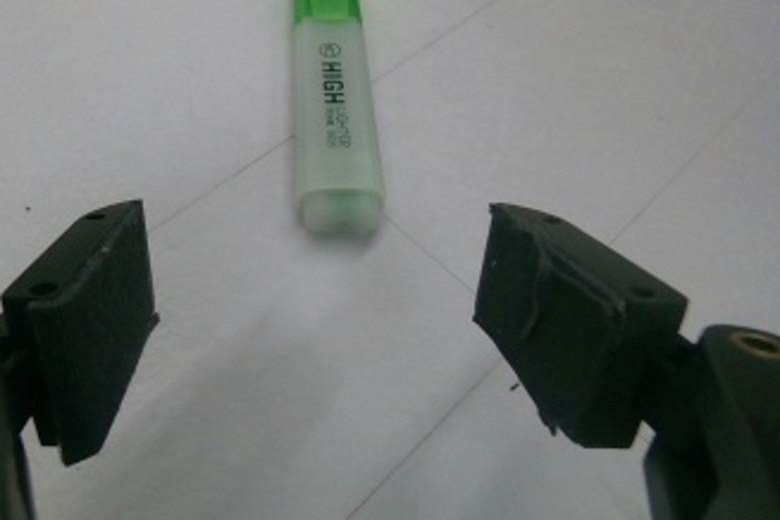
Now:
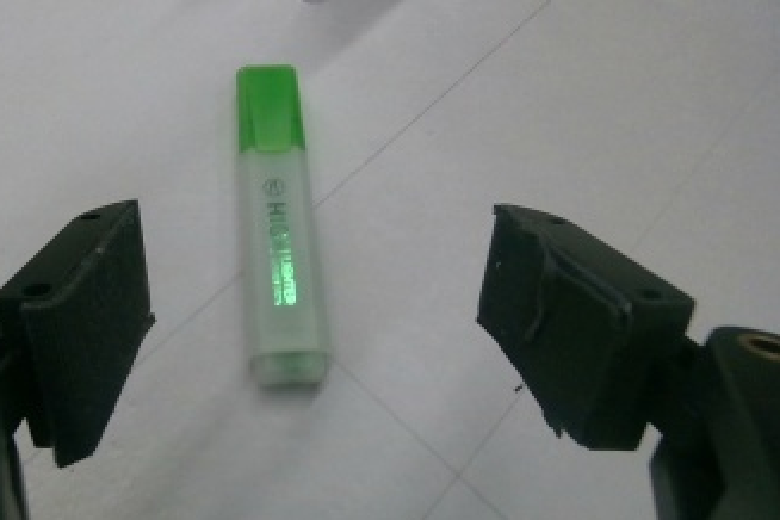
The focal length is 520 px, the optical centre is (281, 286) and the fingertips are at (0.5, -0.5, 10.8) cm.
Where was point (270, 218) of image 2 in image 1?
[325, 74]
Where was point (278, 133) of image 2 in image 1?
[335, 5]
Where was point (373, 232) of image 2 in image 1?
[430, 108]
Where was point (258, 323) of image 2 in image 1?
[308, 167]
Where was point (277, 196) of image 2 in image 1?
[333, 57]
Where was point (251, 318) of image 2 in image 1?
[302, 163]
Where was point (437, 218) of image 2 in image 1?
[498, 99]
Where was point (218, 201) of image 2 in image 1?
[269, 75]
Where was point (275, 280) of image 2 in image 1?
[328, 128]
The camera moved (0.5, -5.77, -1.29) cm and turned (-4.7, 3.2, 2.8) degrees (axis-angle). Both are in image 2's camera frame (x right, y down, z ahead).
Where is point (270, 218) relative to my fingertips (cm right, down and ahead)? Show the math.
In image 1: (325, 74)
Lens distortion: small
Corrected for the turn = (325, 74) rotated by (4.7, -3.2, -2.8) degrees = (285, 22)
Parallax in y = 22 - 218 = -196 px
Pixels from centre = 22 - 286 = -264 px
Depth = (focal length × move down - pixels from centre × move ahead) / parallax = (520 × (-5.77) - (-264) × (-1.29)) / (-196) = (-3000.4 - 340.56) / (-196) = -3340.96 / (-196) = 17.0 cm
Right of the camera = (x - centre x) × depth / focal length = (270 - 281) × 17.0 / 520 = -0.4 cm
Down from the camera = (y - centre y) × depth / focal length = (218 - 286) × 17.0 / 520 = -2.2 cm
Offset = (right, down, depth) - fingertips = (-0.4, -2.2, 17.0) - (0.5, -0.5, 10.8) = (-0.9, -1.7, 6.2) cm
Would the fingertips close on that exact spot? no
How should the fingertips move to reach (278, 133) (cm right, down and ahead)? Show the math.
In image 1: (335, 5)
Lens distortion: small
Corrected for the turn = (335, 5) rotated by (4.7, -3.2, -2.8) degrees = (292, -53)
Parallax in y = -53 - 133 = -186 px
Pixels from centre = -53 - 286 = -339 px
Depth = (focal length × move down - pixels from centre × move ahead) / parallax = (520 × (-5.77) - (-339) × (-1.29)) / (-186) = (-3000.4 - 437.31) / (-186) = -3437.71 / (-186) = 18.5 cm
Right of the camera = (x - centre x) × depth / focal length = (278 - 281) × 18.5 / 520 = -0.1 cm
Down from the camera = (y - centre y) × depth / focal length = (133 - 286) × 18.5 / 520 = -5.4 cm
Offset = (right, down, depth) - fingertips = (-0.1, -5.4, 18.5) - (0.5, -0.5, 10.8) = (-0.6, -4.9, 7.7) cm
Would the fingertips close on that exact spot? no
